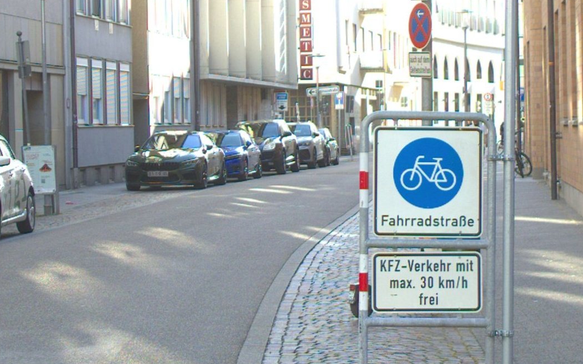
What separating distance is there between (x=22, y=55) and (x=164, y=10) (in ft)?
49.2

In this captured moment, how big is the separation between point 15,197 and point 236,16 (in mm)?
40466

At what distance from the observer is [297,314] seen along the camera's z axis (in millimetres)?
15345

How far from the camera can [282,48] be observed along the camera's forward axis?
249 feet

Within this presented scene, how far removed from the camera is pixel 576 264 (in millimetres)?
20182

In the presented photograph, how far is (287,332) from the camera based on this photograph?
1415cm

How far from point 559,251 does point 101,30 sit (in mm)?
26070

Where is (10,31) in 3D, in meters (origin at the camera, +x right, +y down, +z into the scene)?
(-5.76, -3.07, 38.71)

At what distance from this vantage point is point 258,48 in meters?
68.6

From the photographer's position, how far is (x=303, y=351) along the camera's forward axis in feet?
42.9

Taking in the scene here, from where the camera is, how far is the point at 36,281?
18.3 metres

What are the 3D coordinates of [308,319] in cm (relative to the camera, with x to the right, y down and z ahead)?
(13, 108, 1500)

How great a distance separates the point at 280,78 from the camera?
72.7 m

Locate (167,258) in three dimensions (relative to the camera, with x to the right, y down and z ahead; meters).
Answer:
(-1.37, 0.84, 20.93)

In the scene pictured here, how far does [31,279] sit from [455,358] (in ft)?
21.6

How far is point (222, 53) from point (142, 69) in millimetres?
10770

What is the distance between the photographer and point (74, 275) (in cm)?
1884
